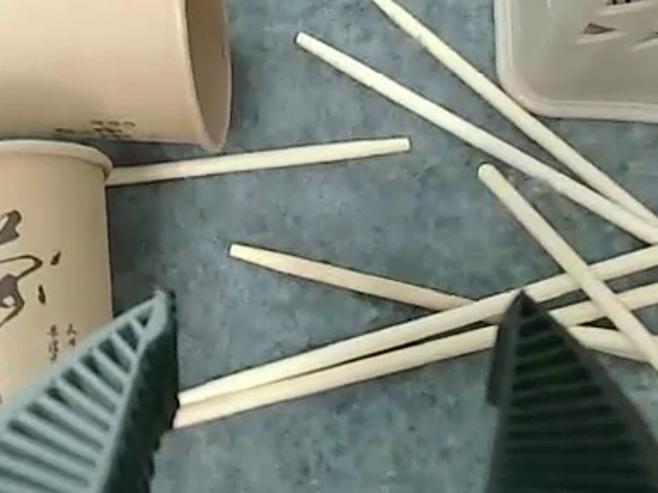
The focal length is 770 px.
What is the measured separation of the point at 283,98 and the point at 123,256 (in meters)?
0.071

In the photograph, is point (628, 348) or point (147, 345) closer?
point (147, 345)

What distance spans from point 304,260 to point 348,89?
0.189ft

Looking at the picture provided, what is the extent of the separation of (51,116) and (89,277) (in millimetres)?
52

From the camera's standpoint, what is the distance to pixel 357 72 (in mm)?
242

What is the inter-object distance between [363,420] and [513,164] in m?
0.088

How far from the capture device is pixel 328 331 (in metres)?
0.230

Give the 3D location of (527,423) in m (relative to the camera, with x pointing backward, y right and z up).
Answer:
(-0.100, 0.024, -0.022)

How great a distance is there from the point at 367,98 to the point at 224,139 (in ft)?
0.171

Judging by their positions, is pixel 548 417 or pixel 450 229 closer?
pixel 548 417

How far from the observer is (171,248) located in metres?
0.232

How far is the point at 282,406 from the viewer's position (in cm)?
22.6

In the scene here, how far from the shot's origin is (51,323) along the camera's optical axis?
17.5 cm

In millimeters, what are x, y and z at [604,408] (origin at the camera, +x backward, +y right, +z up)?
(-102, 34, -20)

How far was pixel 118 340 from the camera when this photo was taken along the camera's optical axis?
111 millimetres

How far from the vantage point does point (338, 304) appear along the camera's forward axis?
0.759ft

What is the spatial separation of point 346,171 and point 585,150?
0.240ft

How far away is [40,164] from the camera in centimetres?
17.4

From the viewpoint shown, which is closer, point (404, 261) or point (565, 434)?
point (565, 434)

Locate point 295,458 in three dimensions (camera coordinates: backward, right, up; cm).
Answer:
(-22.4, -1.0, -6.0)

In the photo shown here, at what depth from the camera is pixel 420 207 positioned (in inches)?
9.37
